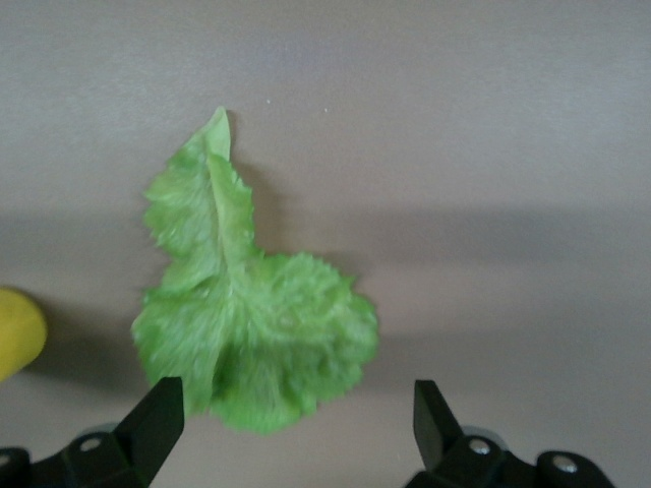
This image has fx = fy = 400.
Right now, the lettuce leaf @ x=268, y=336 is 5.0 cm from the gripper tips.
